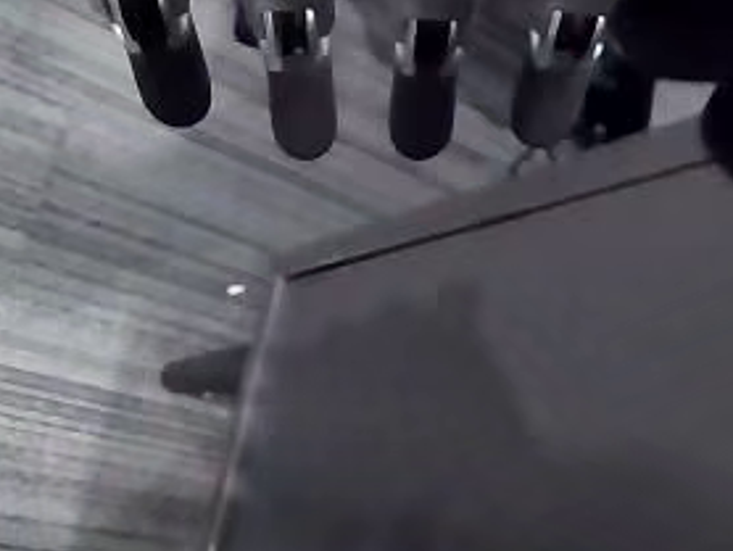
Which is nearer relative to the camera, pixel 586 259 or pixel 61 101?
pixel 586 259

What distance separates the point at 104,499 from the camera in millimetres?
572

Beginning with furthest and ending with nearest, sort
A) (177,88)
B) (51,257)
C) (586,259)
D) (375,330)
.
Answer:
(51,257)
(375,330)
(586,259)
(177,88)

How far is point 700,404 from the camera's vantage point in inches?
6.80

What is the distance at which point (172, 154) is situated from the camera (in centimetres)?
61.4

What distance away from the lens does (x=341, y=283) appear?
0.361m

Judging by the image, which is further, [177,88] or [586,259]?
[586,259]

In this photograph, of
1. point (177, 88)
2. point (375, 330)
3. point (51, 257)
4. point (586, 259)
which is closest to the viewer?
point (177, 88)

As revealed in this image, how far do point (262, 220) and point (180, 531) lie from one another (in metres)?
0.237

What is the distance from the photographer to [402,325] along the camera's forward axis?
11.88 inches

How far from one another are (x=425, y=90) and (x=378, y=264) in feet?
0.577

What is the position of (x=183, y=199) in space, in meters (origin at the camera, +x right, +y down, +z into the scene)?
(-0.136, -0.058, 0.614)

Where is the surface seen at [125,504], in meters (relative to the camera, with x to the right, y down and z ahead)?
(-0.164, 0.158, 0.579)

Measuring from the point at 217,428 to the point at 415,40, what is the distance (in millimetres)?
498

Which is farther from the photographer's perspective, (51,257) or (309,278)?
(51,257)

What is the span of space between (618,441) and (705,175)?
7.0 cm

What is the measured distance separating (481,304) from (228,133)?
421 mm

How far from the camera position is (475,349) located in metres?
0.256

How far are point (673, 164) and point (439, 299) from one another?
0.108 meters

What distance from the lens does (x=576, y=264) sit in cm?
22.4

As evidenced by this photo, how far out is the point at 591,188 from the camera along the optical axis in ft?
0.744

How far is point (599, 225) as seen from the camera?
22.1 cm

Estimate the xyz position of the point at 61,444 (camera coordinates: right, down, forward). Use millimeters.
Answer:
(-201, 112, 563)
